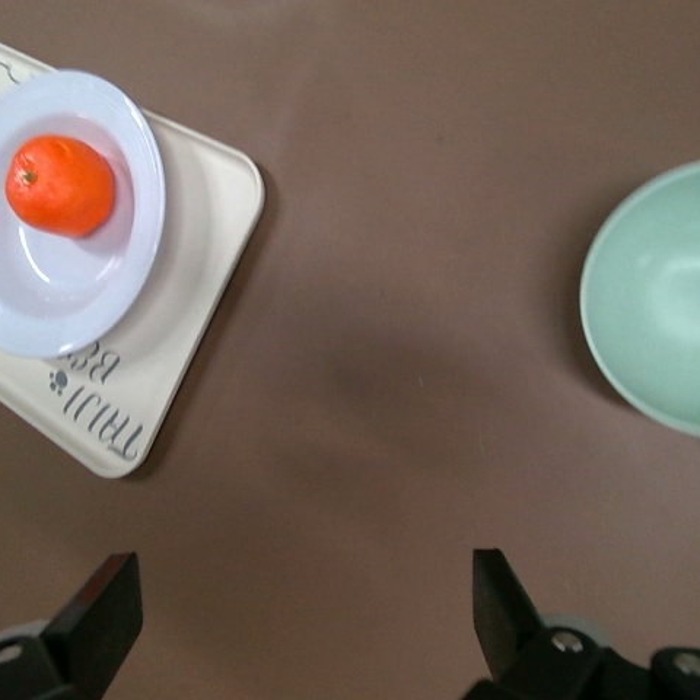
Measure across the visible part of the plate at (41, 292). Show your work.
Physical size ≈ 22.4 cm
Edge pixels: (2, 348), (103, 80)
Apparent size = √((103 - 2)² + (348 - 80)²) = 286 px
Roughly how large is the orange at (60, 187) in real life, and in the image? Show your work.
Physical size ≈ 7.1 cm
Edge pixels: (48, 231), (75, 139)
Apparent size = √((75 - 48)² + (231 - 139)²) = 96 px
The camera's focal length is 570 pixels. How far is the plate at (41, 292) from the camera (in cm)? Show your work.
Distance from the camera = focal length × physical size / apparent size = 570 × 22.4 / 286 = 44.6 cm
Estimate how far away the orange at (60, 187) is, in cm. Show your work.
Distance from the camera = focal length × physical size / apparent size = 570 × 7.1 / 96 = 42.2 cm
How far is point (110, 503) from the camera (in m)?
0.444
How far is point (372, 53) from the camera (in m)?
0.387
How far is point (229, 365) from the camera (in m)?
0.414
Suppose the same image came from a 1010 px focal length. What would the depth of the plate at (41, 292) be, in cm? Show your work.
Distance from the camera = focal length × physical size / apparent size = 1010 × 22.4 / 286 = 79.1 cm
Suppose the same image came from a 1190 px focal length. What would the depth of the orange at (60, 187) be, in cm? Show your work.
Distance from the camera = focal length × physical size / apparent size = 1190 × 7.1 / 96 = 88.0 cm
